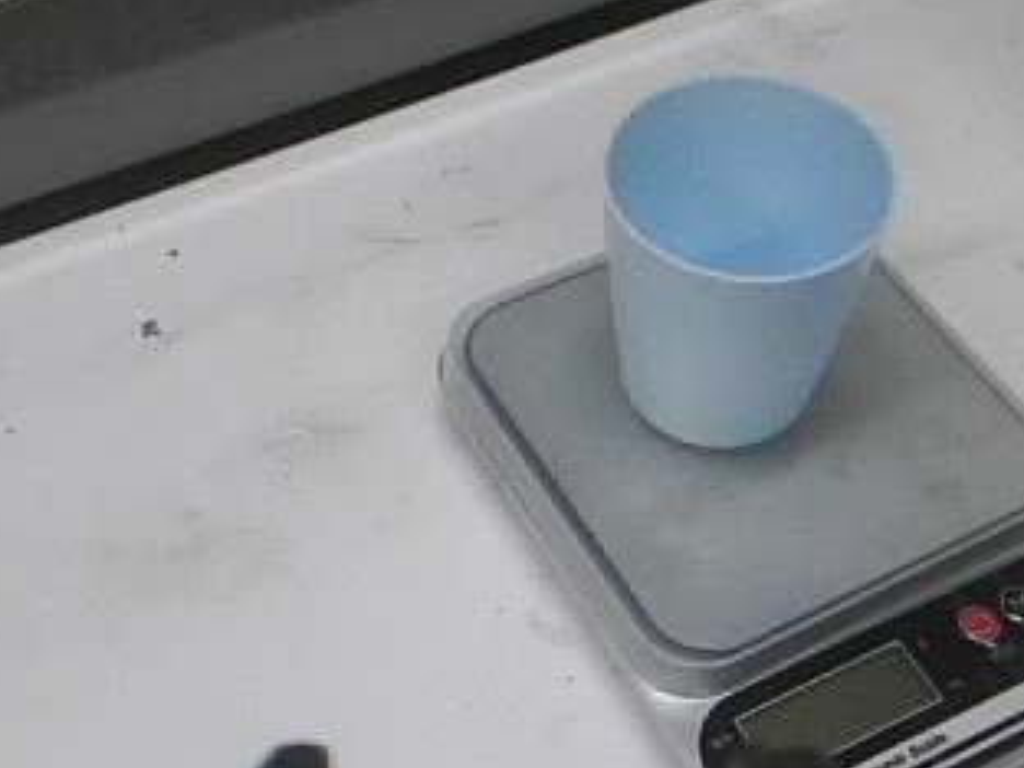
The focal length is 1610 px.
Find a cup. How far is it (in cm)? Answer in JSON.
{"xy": [753, 188], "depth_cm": 44.0}
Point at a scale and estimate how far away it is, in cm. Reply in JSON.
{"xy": [874, 589], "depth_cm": 43.7}
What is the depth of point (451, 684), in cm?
45.5
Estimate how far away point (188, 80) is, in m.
0.555
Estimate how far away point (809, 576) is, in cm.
43.7
